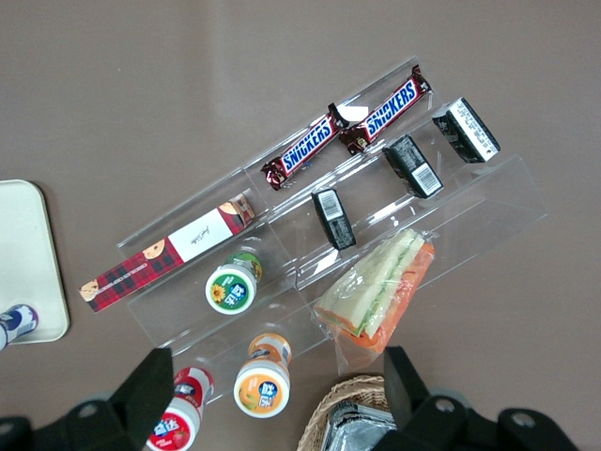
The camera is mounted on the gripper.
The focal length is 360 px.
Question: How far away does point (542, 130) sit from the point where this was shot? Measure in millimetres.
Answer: 528 mm

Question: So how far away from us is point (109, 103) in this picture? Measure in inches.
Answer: 21.3 in

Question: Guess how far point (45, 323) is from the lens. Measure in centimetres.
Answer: 59.6 cm

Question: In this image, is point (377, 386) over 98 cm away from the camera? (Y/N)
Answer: N

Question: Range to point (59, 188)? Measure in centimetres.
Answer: 56.4 cm

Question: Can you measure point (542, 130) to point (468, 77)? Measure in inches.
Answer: 5.3 in

